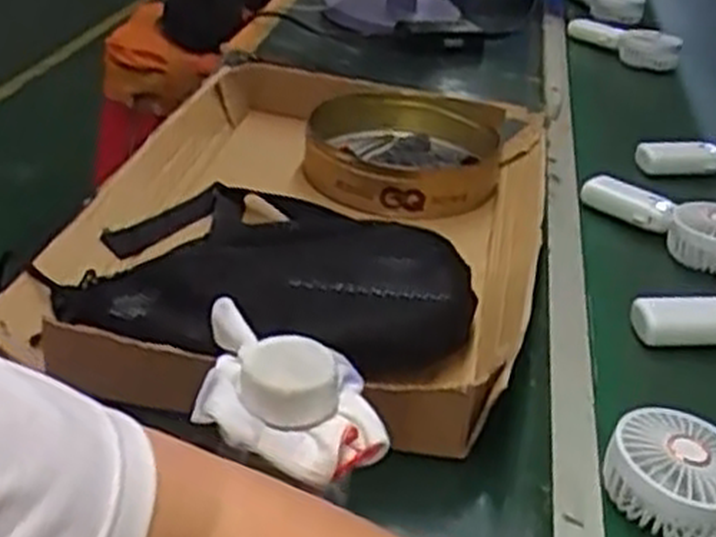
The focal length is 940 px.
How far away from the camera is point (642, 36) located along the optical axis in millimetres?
1299

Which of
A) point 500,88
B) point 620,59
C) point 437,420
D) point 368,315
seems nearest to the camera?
point 437,420

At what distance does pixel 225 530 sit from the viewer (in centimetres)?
31.7

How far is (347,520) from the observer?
34.1 cm

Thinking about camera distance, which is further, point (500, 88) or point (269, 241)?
point (500, 88)

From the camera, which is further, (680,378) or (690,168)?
(690,168)

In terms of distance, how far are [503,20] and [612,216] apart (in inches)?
17.93

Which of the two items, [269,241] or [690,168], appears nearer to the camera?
[269,241]

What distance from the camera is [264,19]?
117.9 centimetres

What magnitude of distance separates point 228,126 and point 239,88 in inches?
1.89

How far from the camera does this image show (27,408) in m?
0.285

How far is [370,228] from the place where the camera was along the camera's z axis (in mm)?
677

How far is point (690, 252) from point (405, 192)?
270 mm

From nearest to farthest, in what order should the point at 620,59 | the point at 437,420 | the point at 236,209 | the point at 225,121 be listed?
the point at 437,420 < the point at 236,209 < the point at 225,121 < the point at 620,59

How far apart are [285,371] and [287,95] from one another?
1.915 feet

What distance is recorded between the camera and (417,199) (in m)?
0.827

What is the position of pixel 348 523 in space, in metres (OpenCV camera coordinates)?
(-0.003, 0.093, 0.340)

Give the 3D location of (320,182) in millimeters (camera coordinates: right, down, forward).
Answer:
(-35, -79, 864)

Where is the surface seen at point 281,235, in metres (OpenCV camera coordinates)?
(-0.055, -0.024, 0.683)

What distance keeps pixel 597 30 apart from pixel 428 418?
926mm

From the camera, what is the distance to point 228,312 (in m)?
0.471

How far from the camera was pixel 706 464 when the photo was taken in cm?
56.4

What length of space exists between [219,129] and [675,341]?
46.4cm
